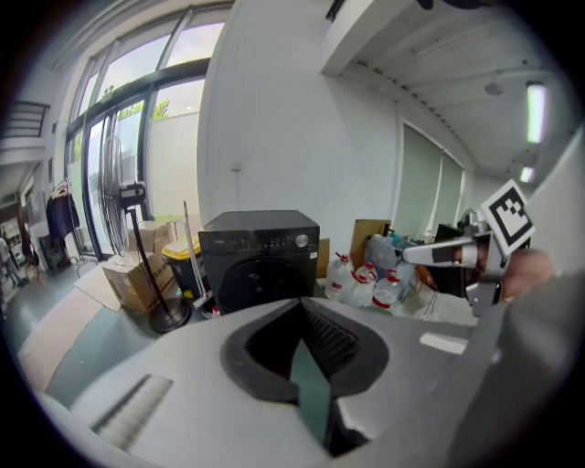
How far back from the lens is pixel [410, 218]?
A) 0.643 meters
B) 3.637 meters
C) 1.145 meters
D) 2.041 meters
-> D
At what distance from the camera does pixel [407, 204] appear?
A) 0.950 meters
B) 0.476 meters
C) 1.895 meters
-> C
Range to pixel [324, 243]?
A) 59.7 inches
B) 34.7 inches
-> A
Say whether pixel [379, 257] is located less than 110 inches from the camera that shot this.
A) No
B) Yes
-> B
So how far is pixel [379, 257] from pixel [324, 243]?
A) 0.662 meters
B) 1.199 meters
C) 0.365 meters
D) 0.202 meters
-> A
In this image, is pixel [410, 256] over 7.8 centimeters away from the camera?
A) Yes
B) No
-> A
